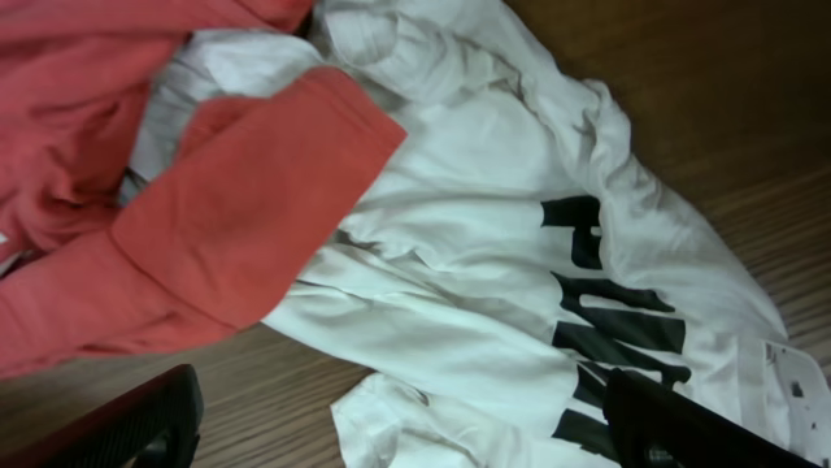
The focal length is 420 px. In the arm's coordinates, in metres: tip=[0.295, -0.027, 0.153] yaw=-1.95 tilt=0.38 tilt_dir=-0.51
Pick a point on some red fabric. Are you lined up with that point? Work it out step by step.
Red fabric: at (162, 281)
Going straight down, the gripper lands at: (398, 282)
Offset right in the image ≈ -0.118 m
Offset up in the image ≈ 0.004 m
Image right, in the arm's axes = (cos(yaw), sin(yaw)) = (cos(-1.95), sin(-1.95)) = (-0.370, -0.929)
Image up, in the arm's axes = (-sin(yaw), cos(yaw)) = (0.929, -0.370)
Move = offset right × image right + offset up × image up = -0.118 × (-0.370, -0.929) + 0.004 × (0.929, -0.370) = (0.047, 0.108) m
New position = tip + move = (0.295, -0.027) + (0.047, 0.108) = (0.342, 0.081) m
Distance to move = √(0.047² + 0.108²) = 0.118 m
Lined up (within 0.02 m)? 0.118 ≥ 0.02, so no
